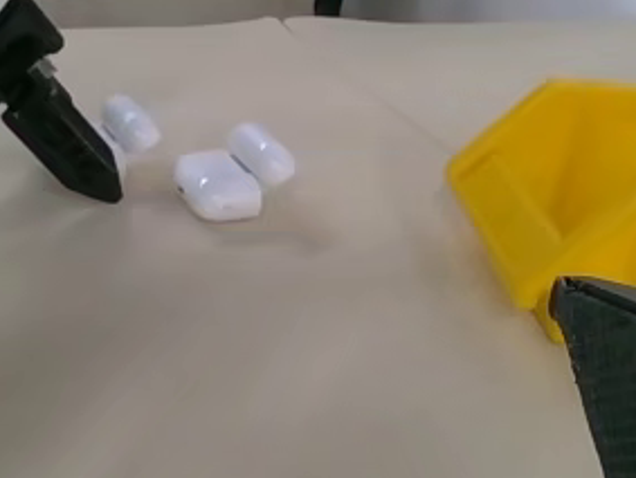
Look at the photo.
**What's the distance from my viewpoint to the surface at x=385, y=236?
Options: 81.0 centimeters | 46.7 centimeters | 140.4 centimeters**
46.7 centimeters

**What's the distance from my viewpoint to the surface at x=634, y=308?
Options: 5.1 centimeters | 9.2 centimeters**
9.2 centimeters

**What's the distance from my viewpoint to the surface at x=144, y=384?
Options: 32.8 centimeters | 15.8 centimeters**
32.8 centimeters

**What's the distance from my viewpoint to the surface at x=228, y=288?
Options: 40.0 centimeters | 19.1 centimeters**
40.0 centimeters

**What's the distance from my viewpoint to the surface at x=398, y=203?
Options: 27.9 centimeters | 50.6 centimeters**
50.6 centimeters

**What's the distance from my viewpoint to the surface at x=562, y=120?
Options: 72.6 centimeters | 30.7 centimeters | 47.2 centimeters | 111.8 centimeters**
47.2 centimeters

